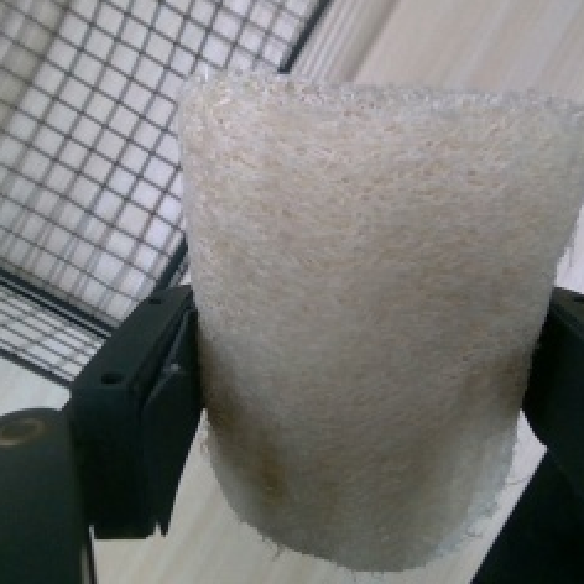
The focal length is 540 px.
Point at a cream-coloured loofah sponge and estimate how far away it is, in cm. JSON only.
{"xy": [369, 325], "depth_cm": 7.0}
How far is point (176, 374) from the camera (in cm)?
7.9
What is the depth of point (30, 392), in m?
0.255
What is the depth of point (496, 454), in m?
0.087
